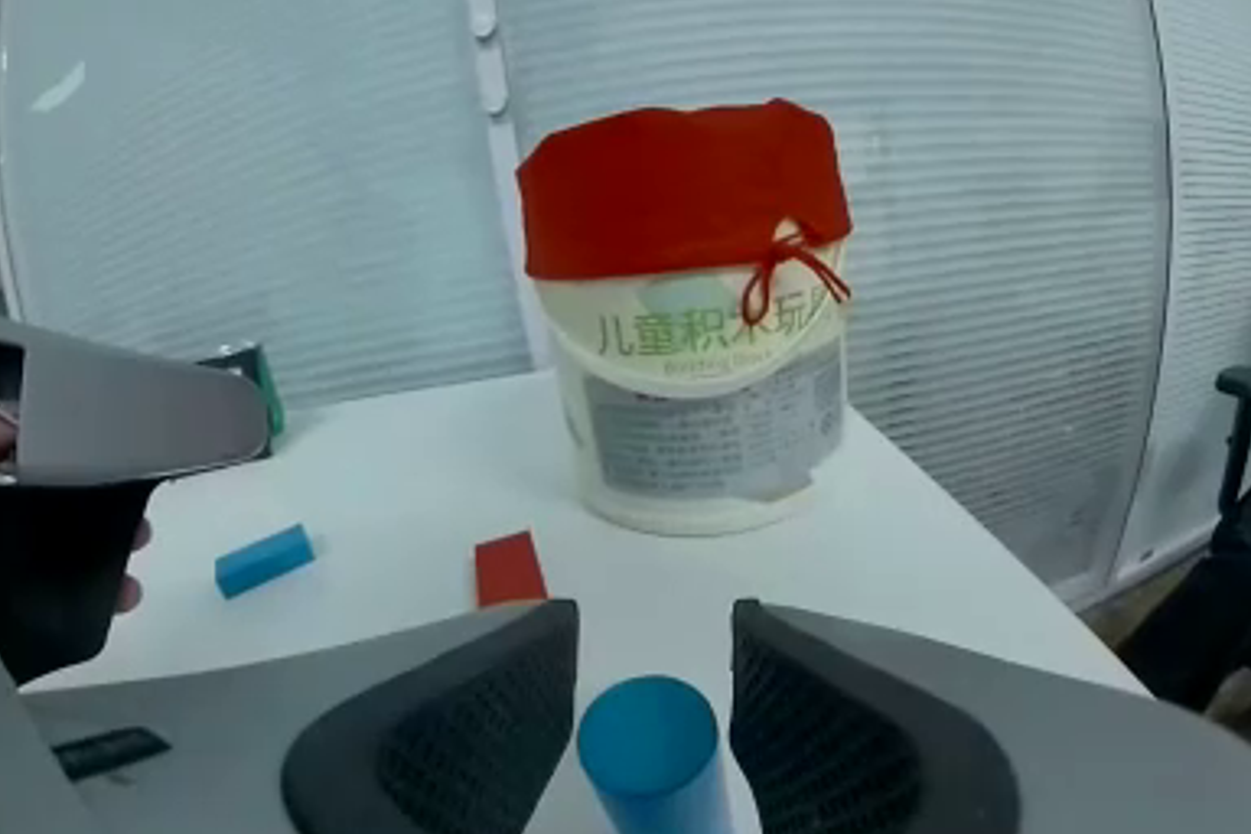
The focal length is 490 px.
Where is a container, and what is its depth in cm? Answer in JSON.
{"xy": [682, 382], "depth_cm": 20.7}
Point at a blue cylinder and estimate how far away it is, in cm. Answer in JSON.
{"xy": [662, 793], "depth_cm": 6.8}
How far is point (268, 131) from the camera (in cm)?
51.4
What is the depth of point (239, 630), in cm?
18.5
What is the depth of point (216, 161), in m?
0.51
